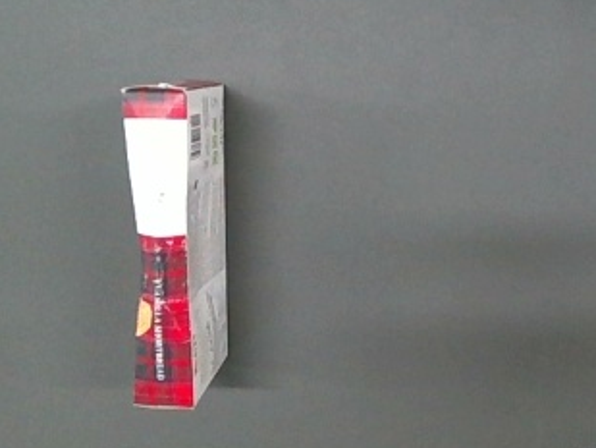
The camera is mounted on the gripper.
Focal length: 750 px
Please report the distance between the lens and the spot at pixel (137, 257).
Answer:
56.7 centimetres
From the camera's point of view, is the spot at pixel (199, 213) or the spot at pixel (564, 441) farther away?
Answer:
The spot at pixel (564, 441)
How far does the spot at pixel (375, 385) sit from the spot at pixel (319, 271)?
Answer:
9.7 centimetres
Camera distance of the spot at pixel (301, 354)?
Answer:
56.4 centimetres
The spot at pixel (375, 385) is how far from the camera?
Answer:
56.2 centimetres
What's the distance from my viewpoint to the spot at pixel (340, 358)?
Answer:
56.1 centimetres
Need depth of the spot at pixel (319, 271) from the camera.
Answer:
55.1 centimetres
